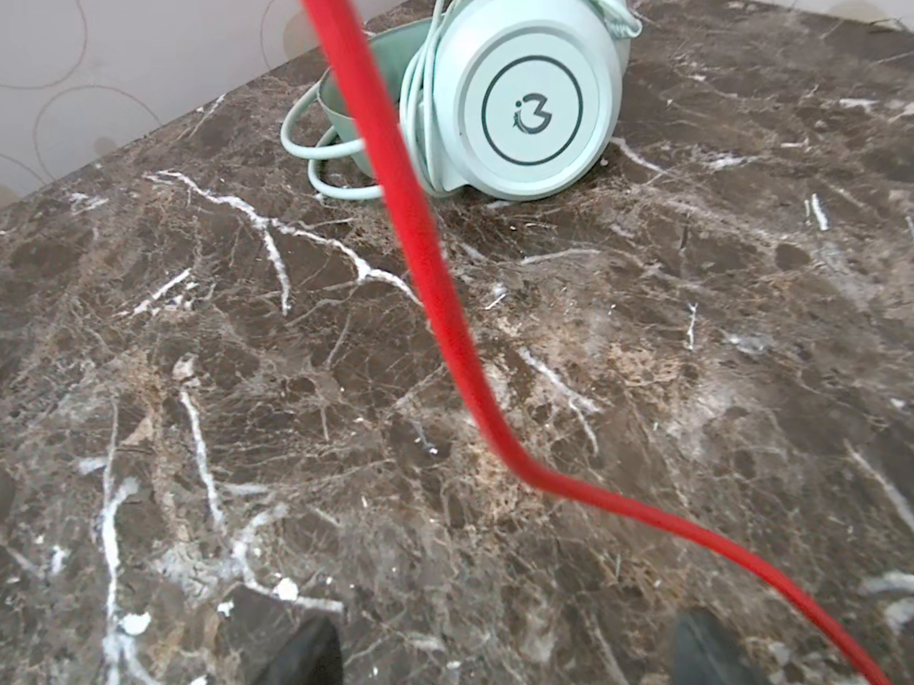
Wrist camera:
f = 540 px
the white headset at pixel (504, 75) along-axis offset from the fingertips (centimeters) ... 22
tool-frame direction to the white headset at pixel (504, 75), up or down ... up
